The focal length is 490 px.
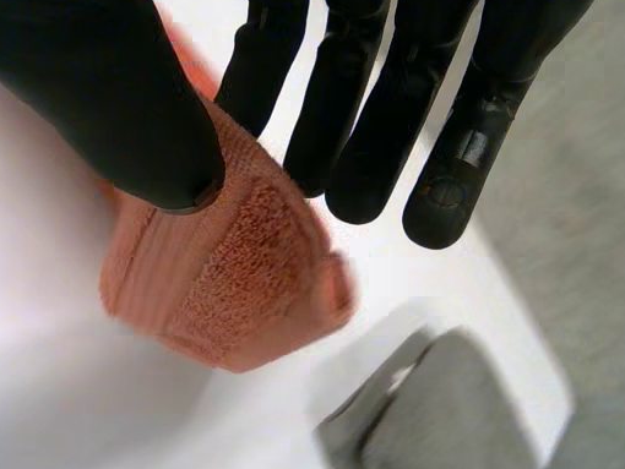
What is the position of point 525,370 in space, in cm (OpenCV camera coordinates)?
(28.3, 18.2, 65.8)

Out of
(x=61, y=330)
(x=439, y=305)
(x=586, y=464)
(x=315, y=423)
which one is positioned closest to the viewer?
(x=61, y=330)

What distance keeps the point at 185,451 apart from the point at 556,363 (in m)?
0.606

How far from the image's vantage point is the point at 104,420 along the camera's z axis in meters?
0.291

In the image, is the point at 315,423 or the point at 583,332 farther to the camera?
the point at 583,332

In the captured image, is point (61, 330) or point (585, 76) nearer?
point (61, 330)

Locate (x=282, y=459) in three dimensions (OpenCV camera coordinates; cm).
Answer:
(-2.3, 16.8, 35.8)

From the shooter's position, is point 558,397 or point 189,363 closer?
point 189,363

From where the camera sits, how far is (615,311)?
665 mm

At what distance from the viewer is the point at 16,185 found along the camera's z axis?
1.035 ft

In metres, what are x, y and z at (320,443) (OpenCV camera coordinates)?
(0.006, 0.168, 0.387)

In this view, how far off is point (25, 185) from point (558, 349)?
71.5cm

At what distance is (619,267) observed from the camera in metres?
0.650

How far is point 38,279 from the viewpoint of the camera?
29.9cm

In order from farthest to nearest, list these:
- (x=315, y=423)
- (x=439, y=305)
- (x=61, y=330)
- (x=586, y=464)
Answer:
(x=586, y=464), (x=439, y=305), (x=315, y=423), (x=61, y=330)

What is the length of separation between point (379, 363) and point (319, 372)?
8.0 cm

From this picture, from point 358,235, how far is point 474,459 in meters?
0.244

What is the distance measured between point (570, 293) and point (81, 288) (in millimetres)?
642

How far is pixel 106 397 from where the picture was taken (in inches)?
11.67

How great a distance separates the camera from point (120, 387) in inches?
11.98

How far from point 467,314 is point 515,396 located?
116mm

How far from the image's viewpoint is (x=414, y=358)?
20.09 inches

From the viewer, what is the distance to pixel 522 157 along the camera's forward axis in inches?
27.22
